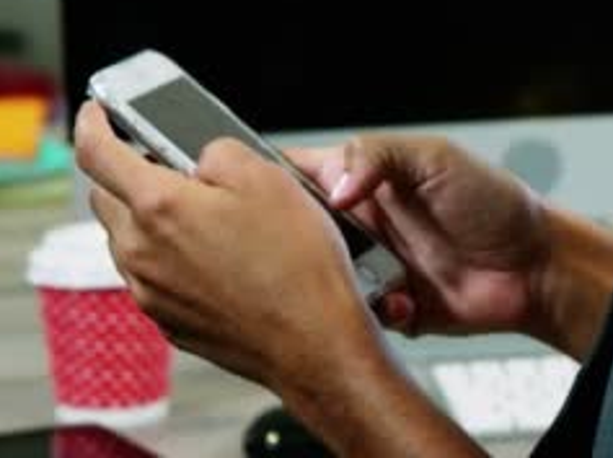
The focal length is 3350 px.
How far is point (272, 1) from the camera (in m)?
1.569
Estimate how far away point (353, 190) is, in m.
1.374
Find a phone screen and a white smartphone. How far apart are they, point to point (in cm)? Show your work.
Phone screen: at (213, 125), depth ≈ 135.1 cm
White smartphone: at (205, 122), depth ≈ 134.8 cm
Gap in the image plane ≈ 0.3 cm
Depth gap = 135.1 − 134.8 = 0.3 cm
Distance = √(gap in the image plane² + depth gap²) = √(0.3² + 0.3²) = 0.4 cm
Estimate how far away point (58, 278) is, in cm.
147.6
